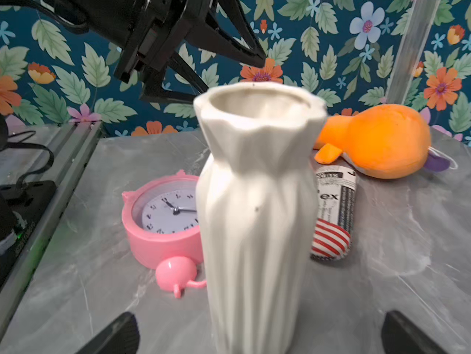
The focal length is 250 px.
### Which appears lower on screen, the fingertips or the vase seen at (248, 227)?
The fingertips.

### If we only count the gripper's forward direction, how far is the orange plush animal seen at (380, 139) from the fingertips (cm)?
Around 26.2 cm.

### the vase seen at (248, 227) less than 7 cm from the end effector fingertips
Yep.

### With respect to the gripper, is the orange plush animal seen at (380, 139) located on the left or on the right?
Right.

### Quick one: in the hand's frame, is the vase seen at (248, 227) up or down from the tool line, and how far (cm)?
Up: 2.7 cm.

